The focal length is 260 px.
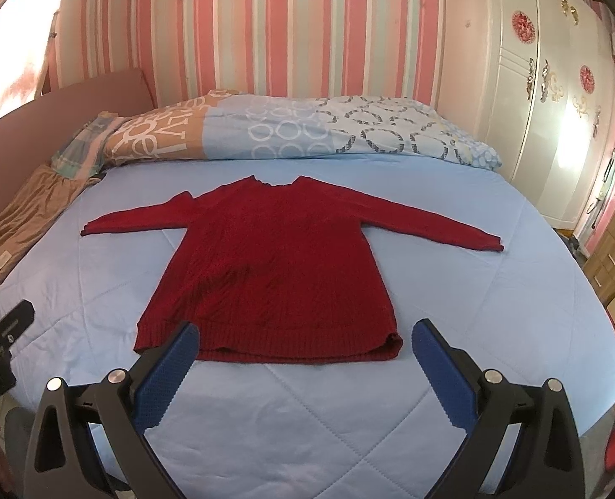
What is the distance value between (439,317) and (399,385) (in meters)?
0.147

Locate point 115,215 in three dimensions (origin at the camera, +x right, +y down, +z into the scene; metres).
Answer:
(-0.569, -0.100, 0.610)

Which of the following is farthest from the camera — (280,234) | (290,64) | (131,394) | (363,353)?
(290,64)

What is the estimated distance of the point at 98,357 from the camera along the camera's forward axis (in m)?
0.296

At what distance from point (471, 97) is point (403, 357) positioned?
1.532m

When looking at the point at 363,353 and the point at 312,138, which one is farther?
the point at 312,138

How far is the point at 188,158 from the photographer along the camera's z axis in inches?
36.02

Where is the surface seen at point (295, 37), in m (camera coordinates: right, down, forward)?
(-0.071, -1.425, 1.303)

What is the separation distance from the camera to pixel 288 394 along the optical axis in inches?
11.66

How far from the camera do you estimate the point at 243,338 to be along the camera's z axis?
346 millimetres

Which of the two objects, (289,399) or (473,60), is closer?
(289,399)

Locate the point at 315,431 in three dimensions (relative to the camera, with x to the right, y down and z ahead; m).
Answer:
(0.010, 0.223, 0.261)

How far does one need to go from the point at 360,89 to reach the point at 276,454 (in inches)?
76.23

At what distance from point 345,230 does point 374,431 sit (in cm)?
39.7

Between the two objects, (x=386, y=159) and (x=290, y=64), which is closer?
(x=386, y=159)

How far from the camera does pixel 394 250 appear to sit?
1.706 feet

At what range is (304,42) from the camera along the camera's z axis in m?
1.329

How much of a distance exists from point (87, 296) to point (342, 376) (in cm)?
51.2

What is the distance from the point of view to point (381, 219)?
59.4 cm

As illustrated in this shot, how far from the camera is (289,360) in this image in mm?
330

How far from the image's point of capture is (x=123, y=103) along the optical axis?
48.08 inches

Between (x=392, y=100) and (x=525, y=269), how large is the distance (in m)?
1.307

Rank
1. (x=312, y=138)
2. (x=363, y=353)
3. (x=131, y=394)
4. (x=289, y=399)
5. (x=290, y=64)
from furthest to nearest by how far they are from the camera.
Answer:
(x=290, y=64) → (x=312, y=138) → (x=363, y=353) → (x=289, y=399) → (x=131, y=394)
